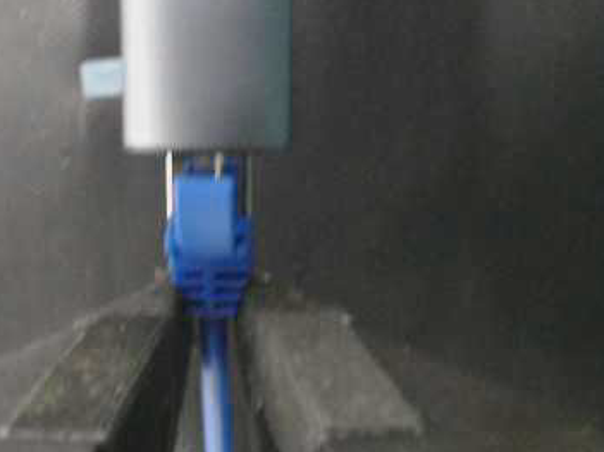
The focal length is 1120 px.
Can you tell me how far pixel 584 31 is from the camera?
0.682ft

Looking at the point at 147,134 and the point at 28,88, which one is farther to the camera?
the point at 28,88

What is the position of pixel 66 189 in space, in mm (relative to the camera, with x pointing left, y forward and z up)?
(44, 205, 7)

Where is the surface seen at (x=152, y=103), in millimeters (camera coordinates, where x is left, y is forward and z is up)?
(16, 118, 13)

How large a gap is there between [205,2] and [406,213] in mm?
95

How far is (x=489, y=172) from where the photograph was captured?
0.207 metres

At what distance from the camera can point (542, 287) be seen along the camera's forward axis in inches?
8.11

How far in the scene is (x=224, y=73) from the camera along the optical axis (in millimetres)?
118

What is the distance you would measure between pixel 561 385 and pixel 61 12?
0.114m

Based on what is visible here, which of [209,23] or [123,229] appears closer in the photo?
[209,23]

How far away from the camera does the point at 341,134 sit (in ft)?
0.676

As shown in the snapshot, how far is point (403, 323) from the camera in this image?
205 mm

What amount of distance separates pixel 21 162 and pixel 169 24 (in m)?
0.096

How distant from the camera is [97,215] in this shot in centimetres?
20.5

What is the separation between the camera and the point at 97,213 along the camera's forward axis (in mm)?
205

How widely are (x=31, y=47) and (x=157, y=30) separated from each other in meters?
0.095

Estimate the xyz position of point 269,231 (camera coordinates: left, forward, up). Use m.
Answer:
(0.006, 0.205, -0.001)

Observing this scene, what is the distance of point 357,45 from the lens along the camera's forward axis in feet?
0.678

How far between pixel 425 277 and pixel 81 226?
0.209ft

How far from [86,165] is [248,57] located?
0.094 m

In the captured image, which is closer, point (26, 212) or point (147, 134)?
point (147, 134)
